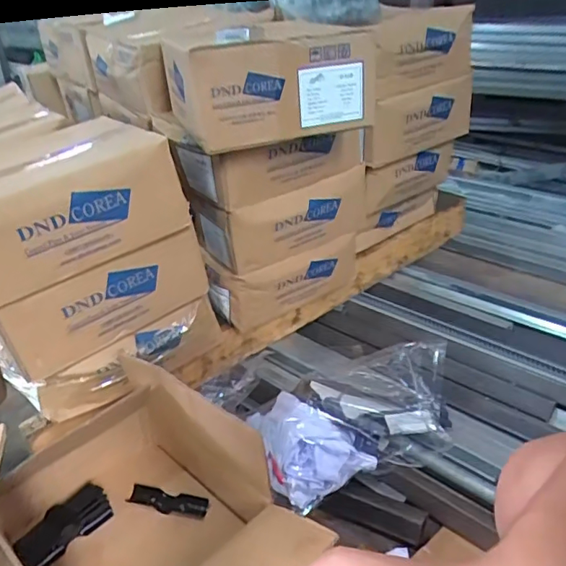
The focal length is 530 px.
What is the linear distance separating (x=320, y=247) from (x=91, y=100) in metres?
0.627

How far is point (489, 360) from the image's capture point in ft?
3.438

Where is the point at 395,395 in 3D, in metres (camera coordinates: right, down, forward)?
(0.182, 0.183, 0.850)

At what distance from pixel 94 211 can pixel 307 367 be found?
522 millimetres

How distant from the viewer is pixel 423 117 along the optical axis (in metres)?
1.065

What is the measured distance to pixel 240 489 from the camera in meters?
0.752

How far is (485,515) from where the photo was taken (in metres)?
0.786

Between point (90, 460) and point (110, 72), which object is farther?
point (110, 72)

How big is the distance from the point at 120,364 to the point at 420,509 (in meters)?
0.512

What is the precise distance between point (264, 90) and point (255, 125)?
0.051m

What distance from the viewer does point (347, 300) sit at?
1.221 metres

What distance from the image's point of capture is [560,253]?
59.30 inches

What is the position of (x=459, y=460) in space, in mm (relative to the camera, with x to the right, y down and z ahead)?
(278, 280, 828)

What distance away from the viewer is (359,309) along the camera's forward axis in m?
1.205

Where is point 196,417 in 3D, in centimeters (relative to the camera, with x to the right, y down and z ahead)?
(-12.1, 18.9, 73.7)

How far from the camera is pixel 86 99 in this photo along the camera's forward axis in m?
1.191

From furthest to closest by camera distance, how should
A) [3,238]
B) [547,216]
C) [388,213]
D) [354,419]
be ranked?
[547,216] → [388,213] → [354,419] → [3,238]

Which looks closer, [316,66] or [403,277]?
[316,66]

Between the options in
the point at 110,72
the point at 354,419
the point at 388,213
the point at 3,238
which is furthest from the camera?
the point at 388,213

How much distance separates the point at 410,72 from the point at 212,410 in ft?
2.404

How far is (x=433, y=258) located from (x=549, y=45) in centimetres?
135.4

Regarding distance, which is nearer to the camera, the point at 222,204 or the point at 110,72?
the point at 222,204

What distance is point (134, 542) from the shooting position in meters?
0.770
